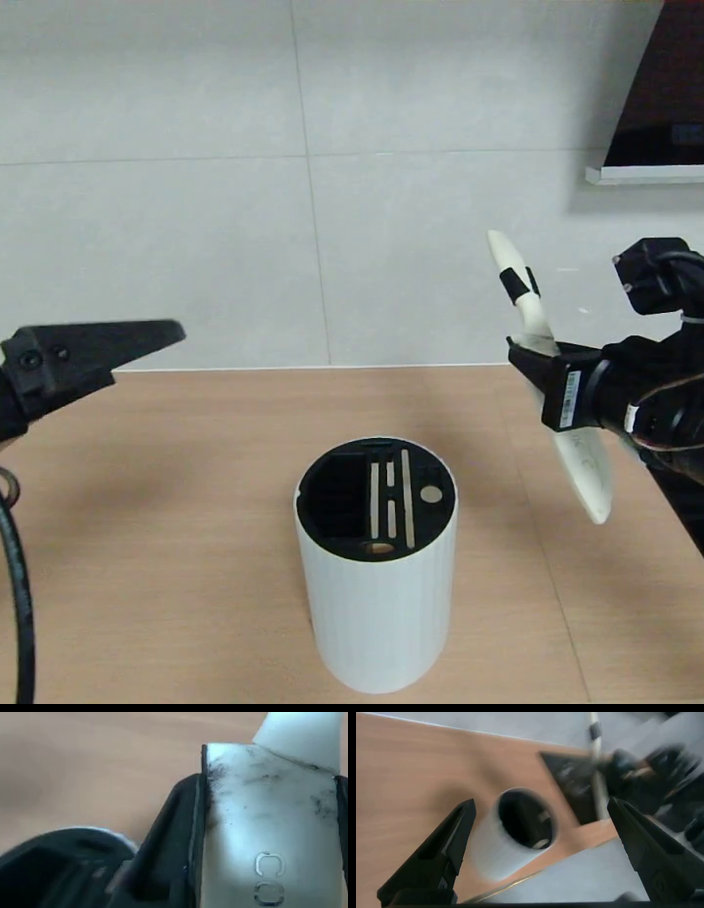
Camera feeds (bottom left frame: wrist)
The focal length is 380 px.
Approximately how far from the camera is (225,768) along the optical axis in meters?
0.156

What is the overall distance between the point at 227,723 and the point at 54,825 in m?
0.303

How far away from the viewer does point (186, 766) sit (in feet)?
1.900

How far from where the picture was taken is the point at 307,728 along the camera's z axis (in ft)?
0.514

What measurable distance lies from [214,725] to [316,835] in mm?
505

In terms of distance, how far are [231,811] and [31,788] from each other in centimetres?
56.3

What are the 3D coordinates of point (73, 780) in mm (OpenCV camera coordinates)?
(-154, -47, 634)

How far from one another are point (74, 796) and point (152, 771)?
0.401 feet

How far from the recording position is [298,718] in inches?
6.28

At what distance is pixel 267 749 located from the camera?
0.158m

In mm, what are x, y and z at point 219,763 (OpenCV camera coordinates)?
(20, -20, 158)

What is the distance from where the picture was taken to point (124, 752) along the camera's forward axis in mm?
648

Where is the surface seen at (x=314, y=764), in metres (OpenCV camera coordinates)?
(0.058, -0.019, 0.149)

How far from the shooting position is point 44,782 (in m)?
0.653

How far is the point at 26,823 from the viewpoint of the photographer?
0.596 meters

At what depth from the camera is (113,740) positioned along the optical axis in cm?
68.0
